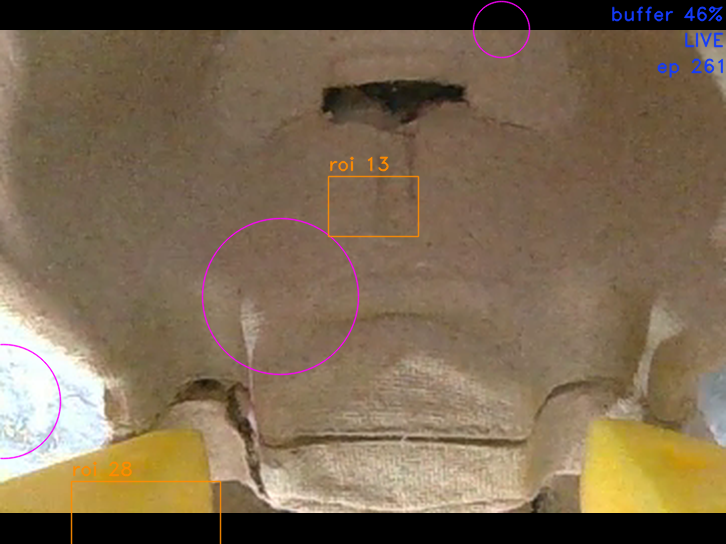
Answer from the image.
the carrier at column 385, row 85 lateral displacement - 0.001 m to the left.
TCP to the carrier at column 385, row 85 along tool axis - 0.046 m.
